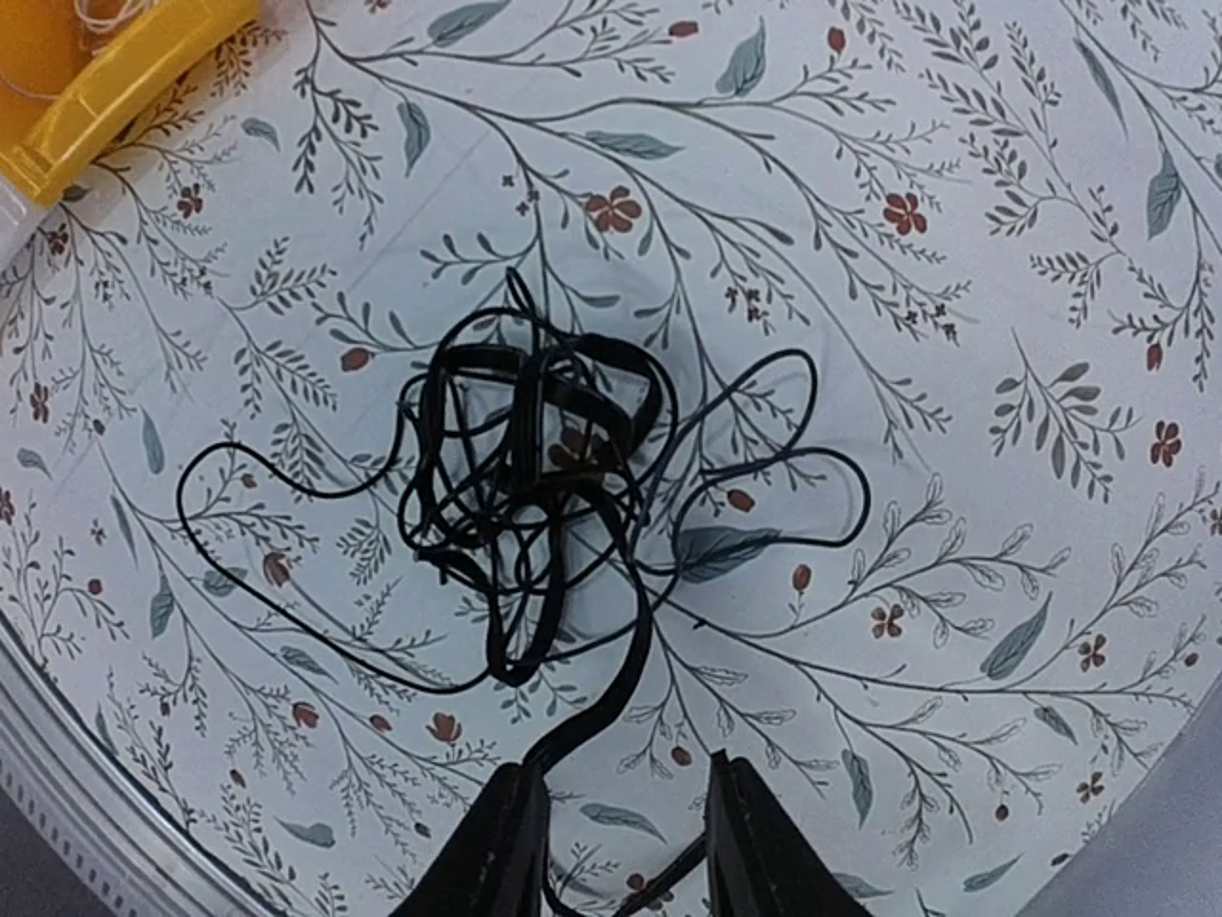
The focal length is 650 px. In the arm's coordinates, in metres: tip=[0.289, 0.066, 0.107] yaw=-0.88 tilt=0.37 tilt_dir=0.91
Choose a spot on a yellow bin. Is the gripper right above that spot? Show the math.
Yellow bin: at (111, 100)
Going straight down, the gripper lands at: (647, 604)
Gap right in the image: about -0.186 m
Gap up in the image: about 0.178 m
Image right, in the arm's axes = (cos(yaw), sin(yaw)) = (cos(-0.88), sin(-0.88)) = (0.637, -0.771)
Image up, in the arm's axes = (-sin(yaw), cos(yaw)) = (0.771, 0.637)
Move = gap right * image right + gap up * image up = -0.186 * (0.637, -0.771) + 0.178 * (0.771, 0.637) = (0.019, 0.257) m
New position = tip + move = (0.289, 0.066) + (0.019, 0.257) = (0.308, 0.323) m
Distance to move = sqrt(0.019^2 + 0.257^2) = 0.258 m
Lined up (within 0.02 m)? 0.258 >= 0.02, so no
